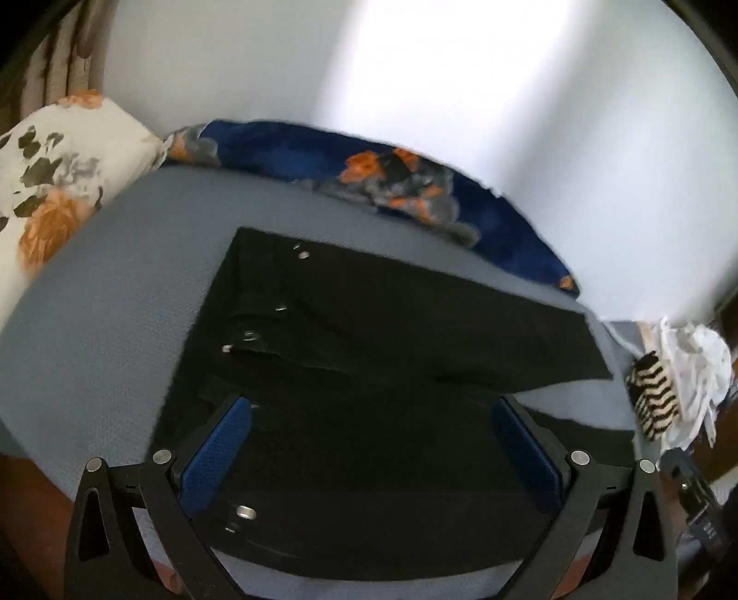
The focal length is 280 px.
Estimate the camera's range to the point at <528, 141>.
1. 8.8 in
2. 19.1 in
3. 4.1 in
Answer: 2
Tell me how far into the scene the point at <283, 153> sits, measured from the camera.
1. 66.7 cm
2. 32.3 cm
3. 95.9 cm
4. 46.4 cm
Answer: 4
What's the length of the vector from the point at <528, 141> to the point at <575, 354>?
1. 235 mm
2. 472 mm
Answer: 2
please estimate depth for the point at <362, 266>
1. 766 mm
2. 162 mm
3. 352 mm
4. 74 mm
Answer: 3
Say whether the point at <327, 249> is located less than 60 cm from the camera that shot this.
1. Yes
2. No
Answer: 1
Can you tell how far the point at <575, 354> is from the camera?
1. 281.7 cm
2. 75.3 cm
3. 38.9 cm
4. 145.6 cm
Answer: 3
